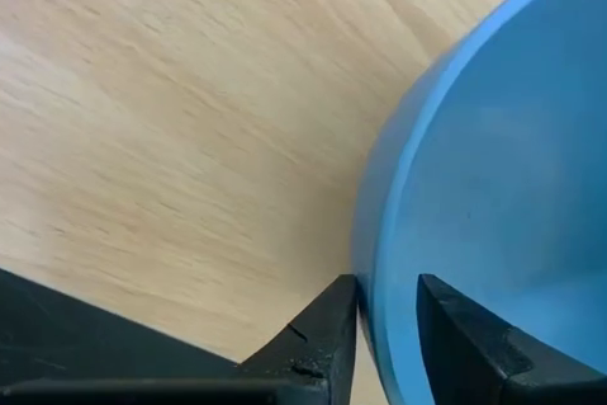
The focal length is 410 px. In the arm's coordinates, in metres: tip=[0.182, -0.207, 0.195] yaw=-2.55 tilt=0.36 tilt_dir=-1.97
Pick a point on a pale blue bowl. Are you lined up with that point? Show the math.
Pale blue bowl: pixel (587, 202)
Going straight down, the gripper lands at: (340, 253)
Offset right in the picture ≈ 0.099 m
Offset up in the picture ≈ 0.019 m
Picture right, in the arm's axes = (cos(yaw), sin(yaw)) = (cos(-2.55), sin(-2.55)) = (-0.830, -0.558)
Picture up, in the arm's axes = (-sin(yaw), cos(yaw)) = (0.558, -0.830)
Move = offset right × picture right + offset up × picture up = 0.099 × (-0.830, -0.558) + 0.019 × (0.558, -0.830) = (-0.072, -0.071) m
New position = tip + move = (0.182, -0.207) + (-0.072, -0.071) = (0.110, -0.278) m
Length of the move = √((-0.072)² + (-0.071)²) = 0.101 m
Lined up (within 0.02 m)? 0.101 ≥ 0.02, so no
